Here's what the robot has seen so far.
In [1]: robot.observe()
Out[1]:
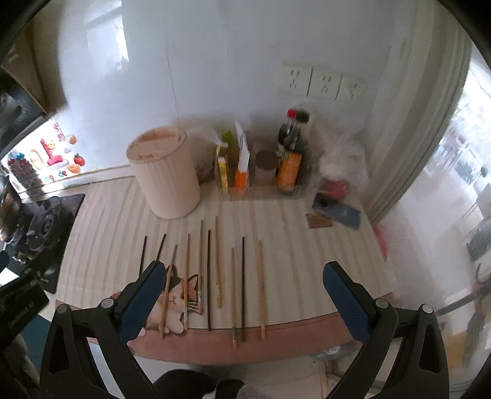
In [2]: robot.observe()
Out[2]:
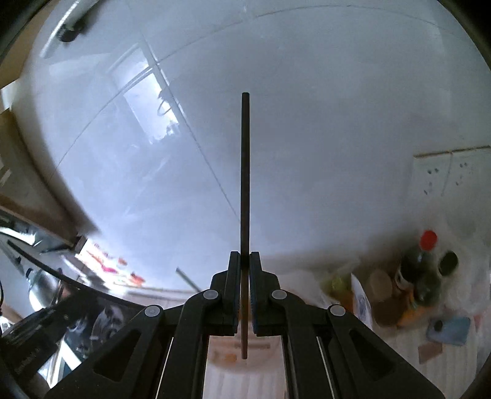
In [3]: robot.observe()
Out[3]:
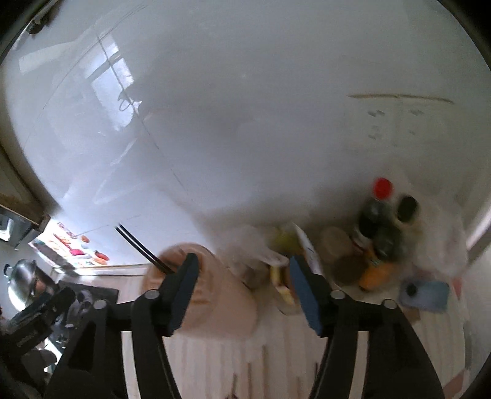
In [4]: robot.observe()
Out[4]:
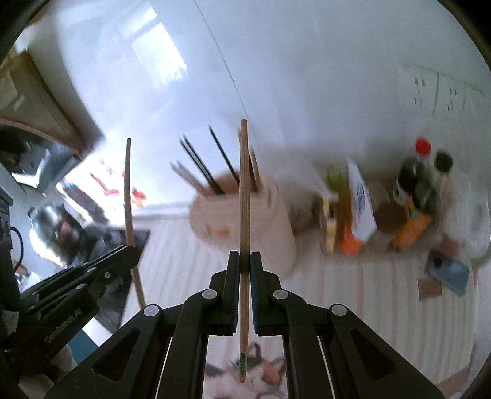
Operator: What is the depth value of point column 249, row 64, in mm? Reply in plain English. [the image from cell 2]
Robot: Maybe 156 millimeters.
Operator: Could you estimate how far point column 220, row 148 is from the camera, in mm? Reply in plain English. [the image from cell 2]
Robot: That's 222 millimeters.
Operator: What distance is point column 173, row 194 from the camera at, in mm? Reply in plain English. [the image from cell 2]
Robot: Close to 278 millimeters.
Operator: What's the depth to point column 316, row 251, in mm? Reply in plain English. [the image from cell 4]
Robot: Roughly 353 millimeters from the viewpoint.
